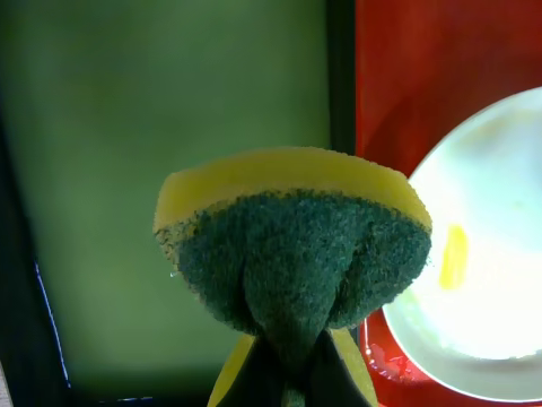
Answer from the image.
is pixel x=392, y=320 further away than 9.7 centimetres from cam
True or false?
True.
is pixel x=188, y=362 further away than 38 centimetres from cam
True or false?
False.
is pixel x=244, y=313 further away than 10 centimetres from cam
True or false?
False.
